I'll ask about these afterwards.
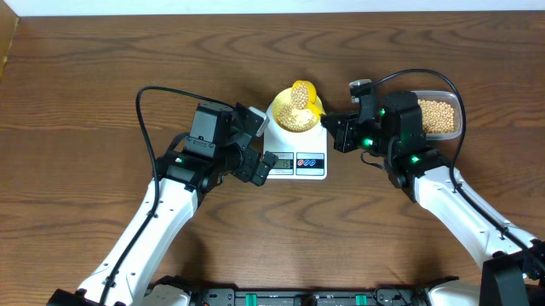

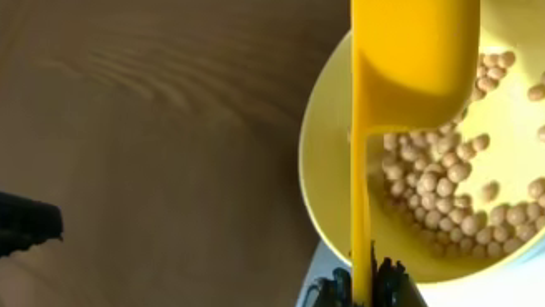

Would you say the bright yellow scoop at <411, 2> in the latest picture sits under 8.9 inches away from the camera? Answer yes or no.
Yes
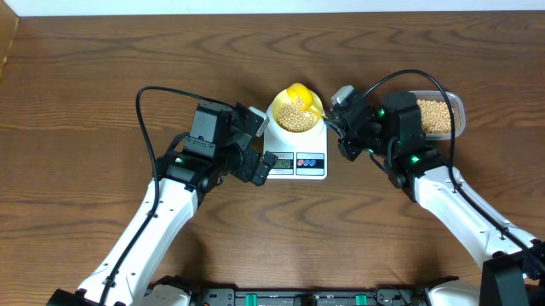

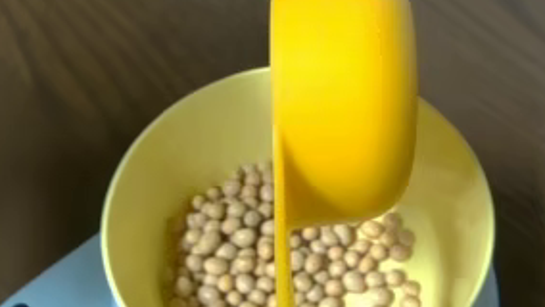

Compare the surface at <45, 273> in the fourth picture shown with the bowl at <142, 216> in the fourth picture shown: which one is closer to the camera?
The closer one is the bowl at <142, 216> in the fourth picture shown.
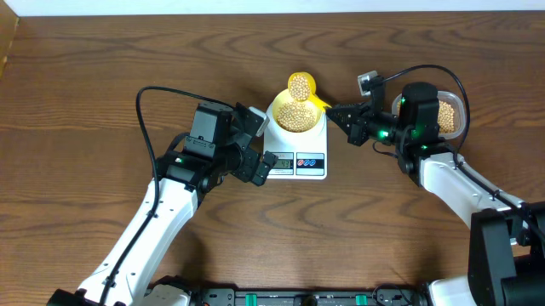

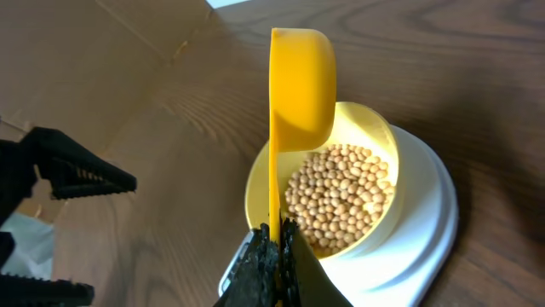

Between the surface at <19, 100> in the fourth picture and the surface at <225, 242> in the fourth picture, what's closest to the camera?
Should be the surface at <225, 242> in the fourth picture.
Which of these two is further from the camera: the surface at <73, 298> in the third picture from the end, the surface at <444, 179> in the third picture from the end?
I'd go with the surface at <73, 298> in the third picture from the end.
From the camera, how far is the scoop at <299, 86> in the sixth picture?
Around 4.4 inches.
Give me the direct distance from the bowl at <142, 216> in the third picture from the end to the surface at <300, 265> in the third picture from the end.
It's about 2.2 inches.
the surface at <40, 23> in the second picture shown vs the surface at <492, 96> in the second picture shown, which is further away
I think the surface at <40, 23> in the second picture shown.
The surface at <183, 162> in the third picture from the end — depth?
8.9 inches, roughly.
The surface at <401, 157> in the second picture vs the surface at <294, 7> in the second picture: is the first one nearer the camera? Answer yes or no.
Yes
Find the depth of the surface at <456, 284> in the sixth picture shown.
About 7.1 inches.
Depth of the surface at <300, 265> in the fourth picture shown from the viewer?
I'd say 8.5 inches.
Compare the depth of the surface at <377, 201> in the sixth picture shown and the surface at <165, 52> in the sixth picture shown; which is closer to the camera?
It's the surface at <377, 201> in the sixth picture shown.
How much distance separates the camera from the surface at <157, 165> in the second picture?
I'd estimate 18.0 inches.
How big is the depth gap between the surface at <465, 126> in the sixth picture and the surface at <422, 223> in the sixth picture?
Depth difference is 2.0 inches.
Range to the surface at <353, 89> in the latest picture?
About 12.8 inches from the camera.
